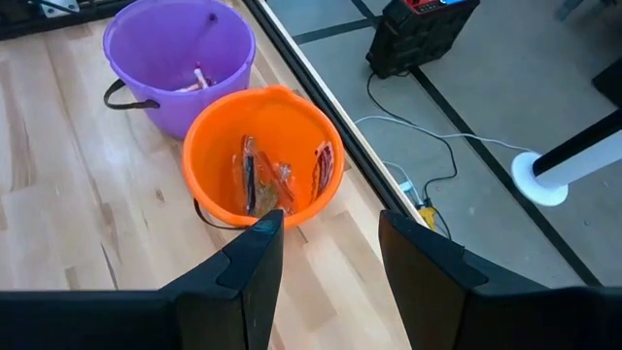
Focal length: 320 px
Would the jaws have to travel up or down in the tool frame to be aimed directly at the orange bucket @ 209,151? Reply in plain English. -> Move down.
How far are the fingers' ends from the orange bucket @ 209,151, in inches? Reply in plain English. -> I'd put it at 11.2 in.
